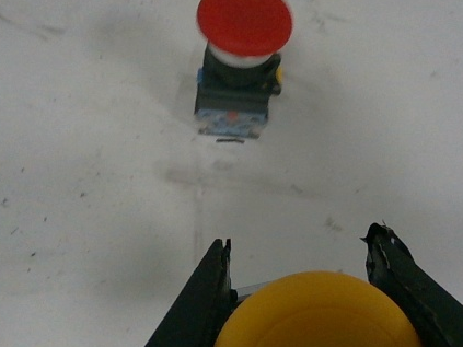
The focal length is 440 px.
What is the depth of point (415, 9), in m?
0.29
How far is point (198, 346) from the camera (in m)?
0.07
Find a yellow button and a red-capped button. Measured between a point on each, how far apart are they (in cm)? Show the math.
Yellow button: at (320, 338), depth ≈ 6.7 cm
Red-capped button: at (244, 19), depth ≈ 17.2 cm
Offset across the image ≈ 8.1 cm
Depth offset = 17.2 − 6.7 = 10.5 cm
Distance = √(offset across the image² + depth offset²) = √(8.1² + 10.5²) = 13.3 cm
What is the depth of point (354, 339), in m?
0.07
